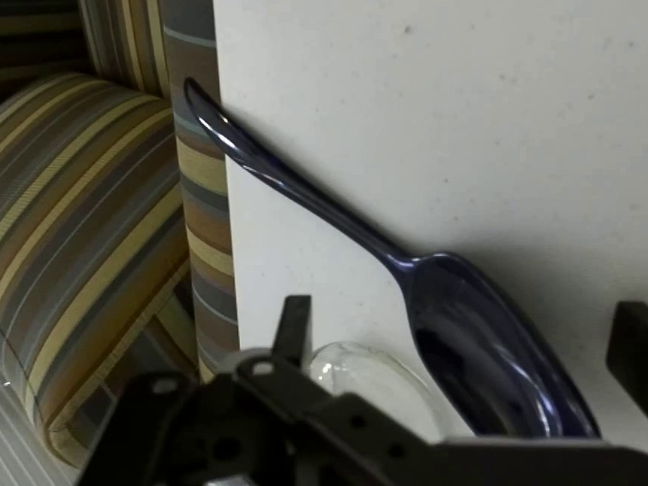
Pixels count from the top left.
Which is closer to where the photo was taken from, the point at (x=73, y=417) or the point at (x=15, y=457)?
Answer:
point at (x=73, y=417)
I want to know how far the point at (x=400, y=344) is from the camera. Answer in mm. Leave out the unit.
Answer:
232
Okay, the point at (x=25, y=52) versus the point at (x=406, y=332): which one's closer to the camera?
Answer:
point at (x=406, y=332)
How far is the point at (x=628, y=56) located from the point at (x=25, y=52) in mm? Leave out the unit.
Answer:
956
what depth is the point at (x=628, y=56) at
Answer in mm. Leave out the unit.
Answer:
133
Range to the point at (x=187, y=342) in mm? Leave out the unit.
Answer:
543
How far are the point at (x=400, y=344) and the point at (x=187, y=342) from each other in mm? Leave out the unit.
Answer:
355
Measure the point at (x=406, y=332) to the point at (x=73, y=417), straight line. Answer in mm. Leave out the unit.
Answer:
377
